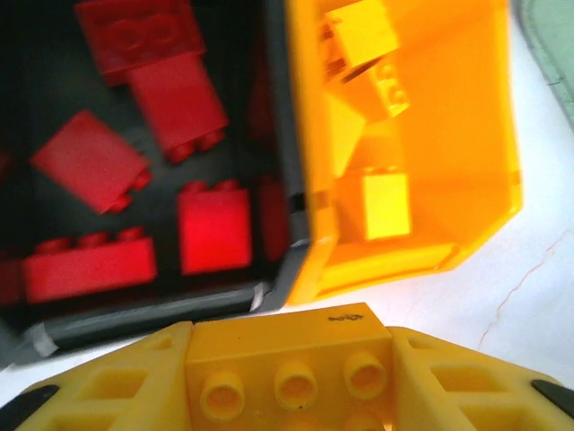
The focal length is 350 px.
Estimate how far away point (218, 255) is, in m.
0.17
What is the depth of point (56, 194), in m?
0.17
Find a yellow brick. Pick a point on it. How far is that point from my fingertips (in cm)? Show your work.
Where the fingertips would meet: pixel (293, 346), depth ≈ 9.4 cm
Yellow brick: pixel (308, 370), depth ≈ 7.4 cm
Ahead = object depth - fingertip depth = 7.4 - 9.4 = -2.0 cm
Right of the fingertips ≈ 0.3 cm
Down from the fingertips ≈ -0.2 cm
Straight-line distance = sqrt(ahead^2 + right^2 + down^2) = sqrt((-2.0)^2 + 0.3^2 + (-0.2)^2) = 2.0 cm
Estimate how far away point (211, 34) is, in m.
0.20
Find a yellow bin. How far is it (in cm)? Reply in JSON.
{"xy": [407, 144], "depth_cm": 23.9}
